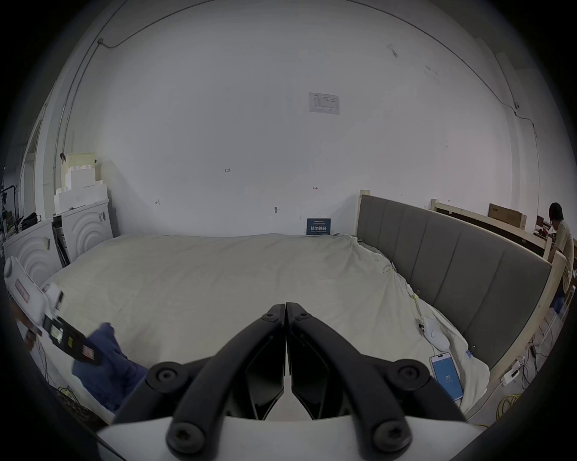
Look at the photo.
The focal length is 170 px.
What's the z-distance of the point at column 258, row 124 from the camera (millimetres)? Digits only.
1017

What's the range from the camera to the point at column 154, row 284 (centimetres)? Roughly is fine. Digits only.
53

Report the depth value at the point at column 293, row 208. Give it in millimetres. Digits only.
1202

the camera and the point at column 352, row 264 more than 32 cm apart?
Yes.

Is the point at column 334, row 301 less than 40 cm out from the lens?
No.

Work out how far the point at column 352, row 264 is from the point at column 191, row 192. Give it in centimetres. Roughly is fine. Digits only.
117

